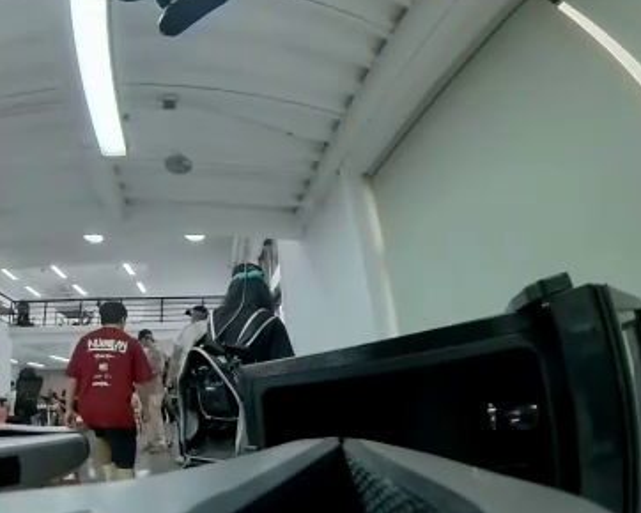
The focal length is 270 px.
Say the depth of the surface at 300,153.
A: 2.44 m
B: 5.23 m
A
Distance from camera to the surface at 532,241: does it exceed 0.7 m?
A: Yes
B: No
A
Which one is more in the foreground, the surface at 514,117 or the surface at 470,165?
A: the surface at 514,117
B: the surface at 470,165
A
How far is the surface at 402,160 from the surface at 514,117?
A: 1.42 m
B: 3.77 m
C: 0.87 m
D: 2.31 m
C
